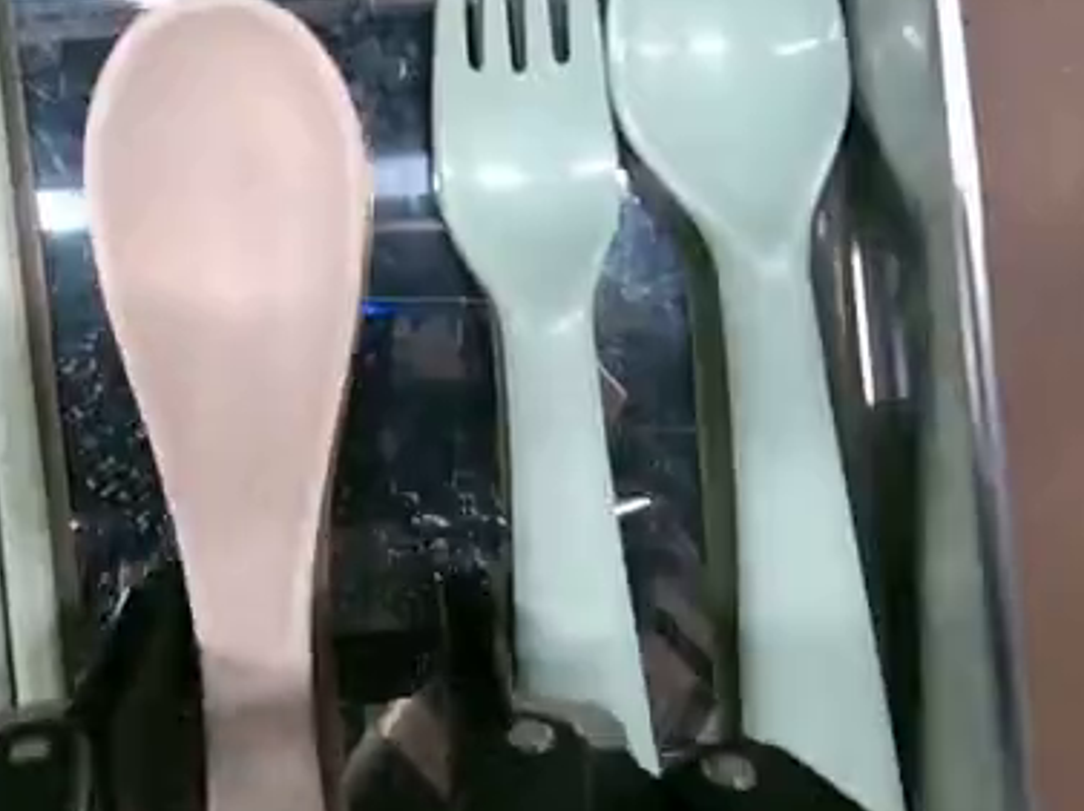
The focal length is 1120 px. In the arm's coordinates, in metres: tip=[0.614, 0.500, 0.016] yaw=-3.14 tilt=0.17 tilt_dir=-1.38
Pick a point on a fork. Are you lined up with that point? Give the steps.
Fork: at (539, 326)
Where the gripper would land: (316, 633)
Error right in the picture ≈ 0.031 m
Error up in the picture ≈ 0.043 m
Picture right, in the arm's axes = (cos(yaw), sin(yaw)) = (cos(-3.14), sin(-3.14)) = (-1.000, -0.002)
Picture up, in the arm's axes = (-sin(yaw), cos(yaw)) = (0.002, -1.000)
Move = error right × picture right + error up × picture up = 0.031 × (-1.000, -0.002) + 0.043 × (0.002, -1.000) = (-0.031, -0.043) m
New position = tip + move = (0.614, 0.500) + (-0.031, -0.043) = (0.583, 0.457) m
Length of the move = √((-0.031)² + (-0.043)²) = 0.053 m
Lined up (within 0.02 m)? 0.053 ≥ 0.02, so no
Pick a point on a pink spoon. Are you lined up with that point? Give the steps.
Pink spoon: at (222, 243)
Where the gripper would land: (316, 633)
Error right in the picture ≈ -0.010 m
Error up in the picture ≈ 0.054 m
Picture right, in the arm's axes = (cos(yaw), sin(yaw)) = (cos(-3.14), sin(-3.14)) = (-1.000, -0.002)
Picture up, in the arm's axes = (-sin(yaw), cos(yaw)) = (0.002, -1.000)
Move = error right × picture right + error up × picture up = -0.010 × (-1.000, -0.002) + 0.054 × (0.002, -1.000) = (0.010, -0.054) m
New position = tip + move = (0.614, 0.500) + (0.010, -0.054) = (0.624, 0.446) m
Length of the move = √(0.010² + (-0.054)²) = 0.055 m
Lined up (within 0.02 m)? 0.055 ≥ 0.02, so no
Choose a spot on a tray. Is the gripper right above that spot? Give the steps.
Tray: at (987, 412)
Where the gripper would land: (316, 633)
Error right in the picture ≈ 0.087 m
Error up in the picture ≈ 0.032 m
Picture right, in the arm's axes = (cos(yaw), sin(yaw)) = (cos(-3.14), sin(-3.14)) = (-1.000, -0.002)
Picture up, in the arm's axes = (-sin(yaw), cos(yaw)) = (0.002, -1.000)
Move = error right × picture right + error up × picture up = 0.087 × (-1.000, -0.002) + 0.032 × (0.002, -1.000) = (-0.087, -0.032) m
New position = tip + move = (0.614, 0.500) + (-0.087, -0.032) = (0.527, 0.468) m
Length of the move = √((-0.087)² + (-0.032)²) = 0.093 m
Lined up (within 0.02 m)? 0.093 ≥ 0.02, so no
